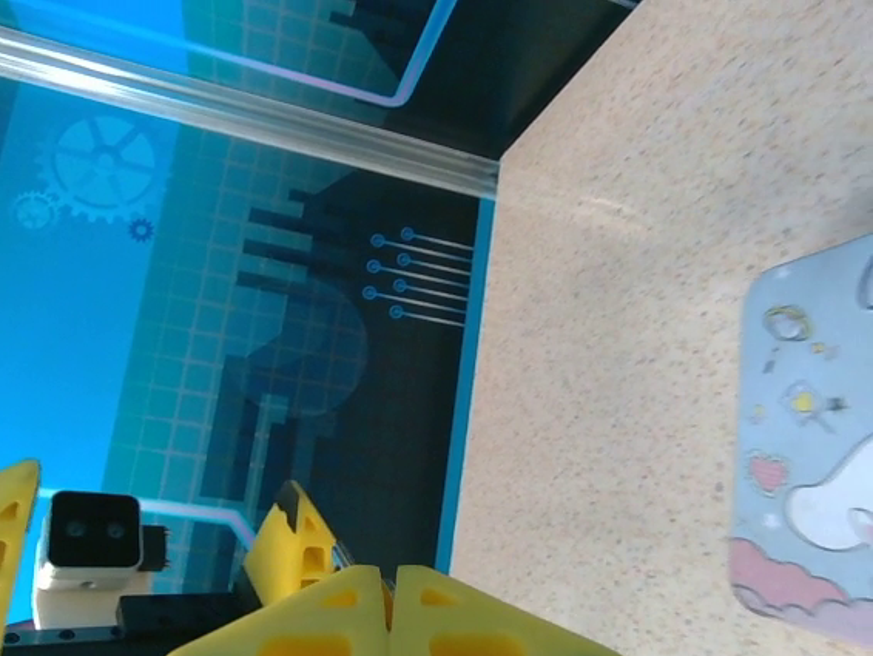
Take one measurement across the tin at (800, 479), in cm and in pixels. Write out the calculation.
Physical span ≈ 12.7 cm
Edges: (800, 258), (800, 624)
Span in the image = 624 − 258 = 366 px
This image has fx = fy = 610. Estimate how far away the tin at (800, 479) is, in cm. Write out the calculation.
Depth = focal length × physical span ÷ span in the image = 610 × 12.7 ÷ 366 = 21.2 cm
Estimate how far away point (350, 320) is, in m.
0.789
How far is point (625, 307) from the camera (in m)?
0.451
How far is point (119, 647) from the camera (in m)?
0.241
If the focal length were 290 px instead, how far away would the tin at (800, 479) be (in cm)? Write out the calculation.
Depth = focal length × physical span ÷ span in the image = 290 × 12.7 ÷ 366 = 10.1 cm
